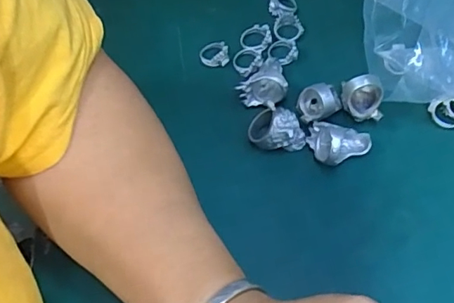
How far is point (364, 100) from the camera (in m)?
0.31
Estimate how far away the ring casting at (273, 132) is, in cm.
31.7
